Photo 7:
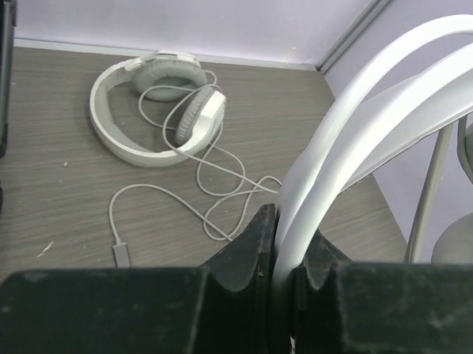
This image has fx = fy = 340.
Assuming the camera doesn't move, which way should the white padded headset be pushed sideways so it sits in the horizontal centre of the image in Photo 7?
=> right
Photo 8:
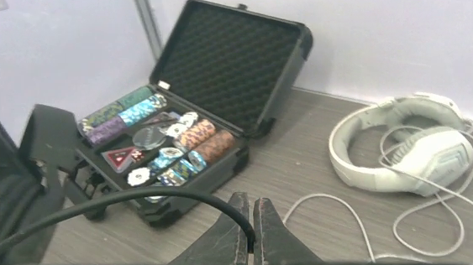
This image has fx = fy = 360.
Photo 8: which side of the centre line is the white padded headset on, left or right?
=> right
